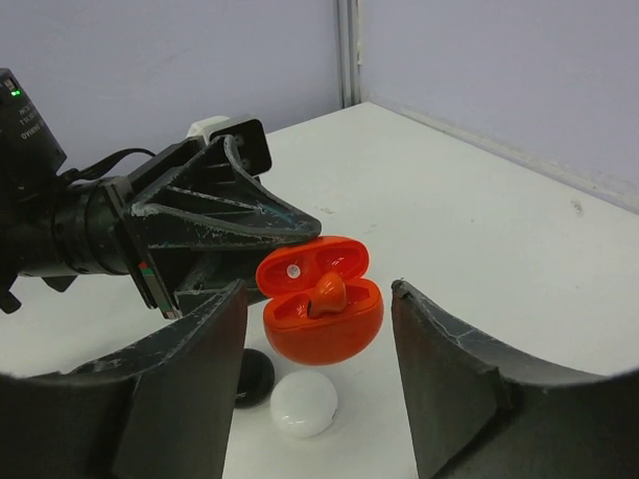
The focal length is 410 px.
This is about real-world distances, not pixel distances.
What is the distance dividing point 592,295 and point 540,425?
1.244 feet

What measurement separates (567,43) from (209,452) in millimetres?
530

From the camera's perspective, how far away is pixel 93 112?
604 millimetres

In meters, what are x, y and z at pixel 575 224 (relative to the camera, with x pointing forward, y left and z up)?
(0.441, -0.282, 0.016)

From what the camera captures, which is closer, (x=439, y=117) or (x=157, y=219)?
(x=157, y=219)

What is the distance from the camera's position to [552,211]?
466 millimetres

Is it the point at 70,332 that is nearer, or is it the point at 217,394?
the point at 217,394

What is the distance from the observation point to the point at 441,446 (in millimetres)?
88

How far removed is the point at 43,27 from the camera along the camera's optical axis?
0.528 m

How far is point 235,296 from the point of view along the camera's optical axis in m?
0.125

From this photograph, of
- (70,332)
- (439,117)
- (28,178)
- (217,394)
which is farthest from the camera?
(439,117)

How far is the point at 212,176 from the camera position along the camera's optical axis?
223mm

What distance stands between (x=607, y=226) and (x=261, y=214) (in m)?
0.419

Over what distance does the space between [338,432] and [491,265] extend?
22.6cm

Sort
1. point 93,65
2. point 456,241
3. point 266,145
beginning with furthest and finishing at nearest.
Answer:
point 93,65, point 456,241, point 266,145

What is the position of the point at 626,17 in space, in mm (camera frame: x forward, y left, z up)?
(388, -297, 215)

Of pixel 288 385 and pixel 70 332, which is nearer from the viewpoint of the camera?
pixel 288 385

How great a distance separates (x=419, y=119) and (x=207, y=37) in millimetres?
365

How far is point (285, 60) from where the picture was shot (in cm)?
71.5

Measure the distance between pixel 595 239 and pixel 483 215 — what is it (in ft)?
0.375

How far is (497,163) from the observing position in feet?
1.845

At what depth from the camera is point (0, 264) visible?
238 millimetres

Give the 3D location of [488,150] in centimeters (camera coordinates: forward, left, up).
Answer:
(58.8, -24.5, 12.9)
